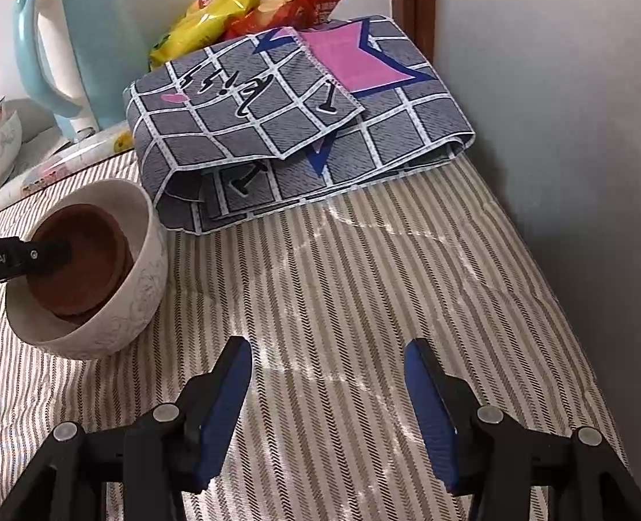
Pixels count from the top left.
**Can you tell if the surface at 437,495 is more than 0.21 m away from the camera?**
no

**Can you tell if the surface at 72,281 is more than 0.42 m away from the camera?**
no

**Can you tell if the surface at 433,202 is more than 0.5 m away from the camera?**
no

